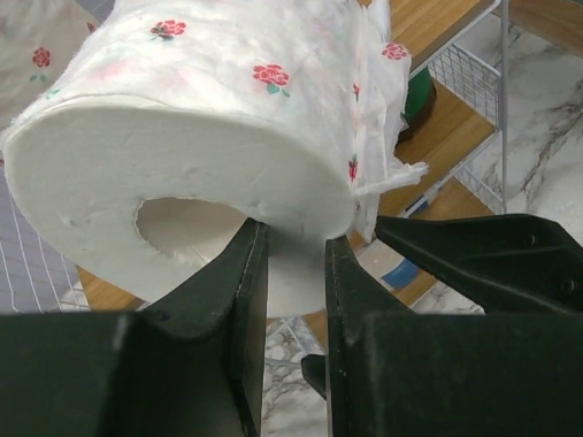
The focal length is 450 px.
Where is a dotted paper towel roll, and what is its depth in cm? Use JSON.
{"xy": [214, 107], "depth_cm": 10.3}
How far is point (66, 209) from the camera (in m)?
0.13
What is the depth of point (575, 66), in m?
0.65
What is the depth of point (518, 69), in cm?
67.7
